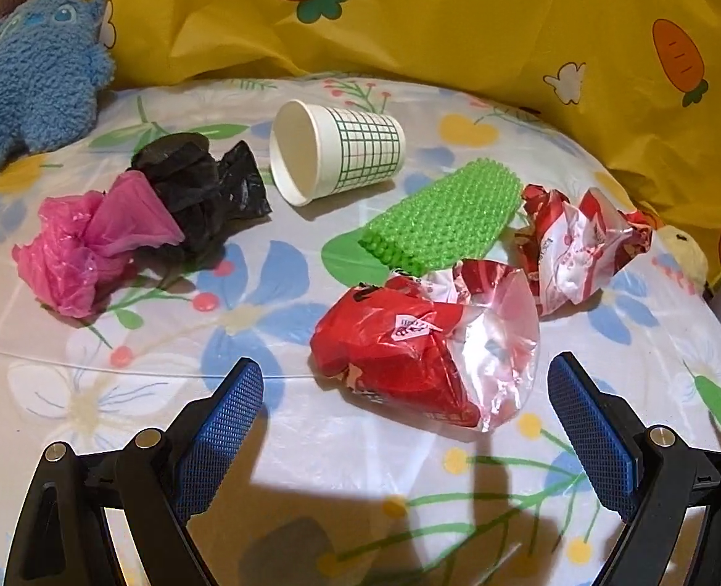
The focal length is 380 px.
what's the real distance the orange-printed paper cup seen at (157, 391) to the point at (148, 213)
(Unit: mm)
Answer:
This photo doesn't show any orange-printed paper cup.
Estimate the camera's range to the paper cup. (Unit: mm)
Answer:
211 millimetres
If I'm looking through this camera, how far away is the point at (160, 308)? (Unit: mm)
Answer:
174 millimetres
Camera distance of the point at (407, 94)? (Unit: mm)
Answer:
366 millimetres
